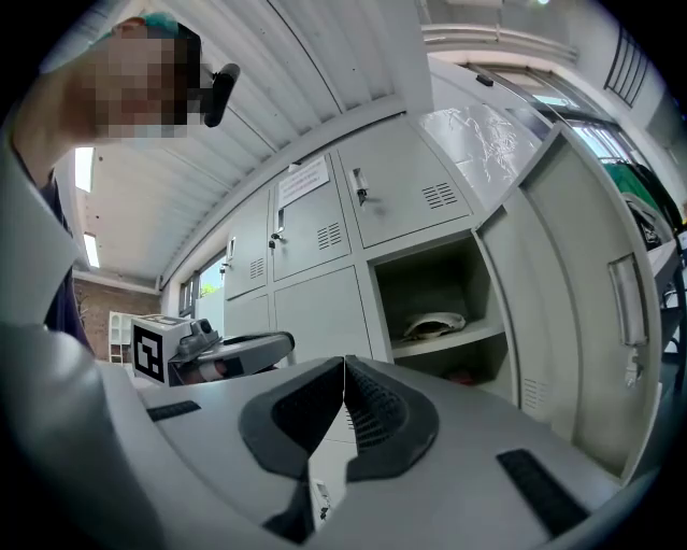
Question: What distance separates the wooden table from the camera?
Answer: This image doesn't seem to have a wooden table in it.

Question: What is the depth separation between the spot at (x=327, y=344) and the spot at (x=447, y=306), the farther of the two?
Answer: 23 cm.

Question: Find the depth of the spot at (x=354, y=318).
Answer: 35 cm.

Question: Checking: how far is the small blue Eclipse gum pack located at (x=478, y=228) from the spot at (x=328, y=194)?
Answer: The camera can't see the small blue Eclipse gum pack from here.

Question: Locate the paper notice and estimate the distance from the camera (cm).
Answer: (x=303, y=180), 53 cm

